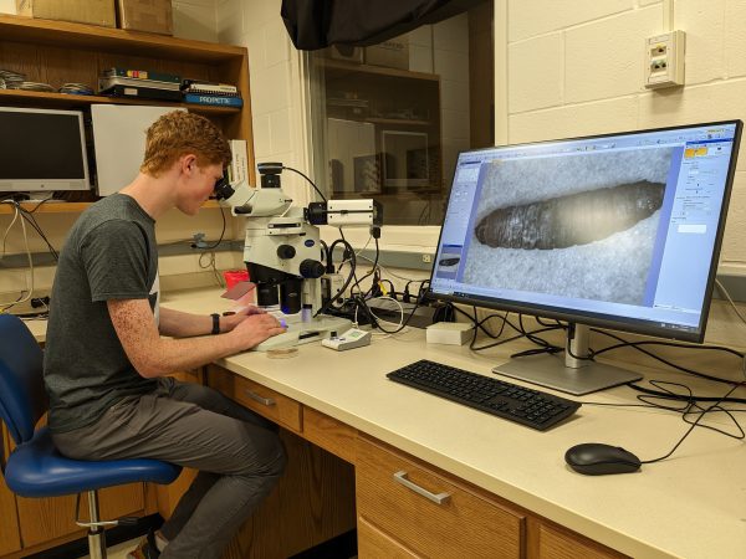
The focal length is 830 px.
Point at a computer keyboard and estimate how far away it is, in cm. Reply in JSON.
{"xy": [486, 394], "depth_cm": 153.9}
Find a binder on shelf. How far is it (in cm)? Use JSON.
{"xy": [142, 93], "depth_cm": 294.0}
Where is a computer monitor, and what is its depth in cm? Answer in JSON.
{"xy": [591, 237], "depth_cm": 160.4}
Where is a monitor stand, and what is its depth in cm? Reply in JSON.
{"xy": [568, 368], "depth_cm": 172.2}
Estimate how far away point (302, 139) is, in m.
3.016
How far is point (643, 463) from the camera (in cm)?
130.8
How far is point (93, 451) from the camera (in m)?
1.817
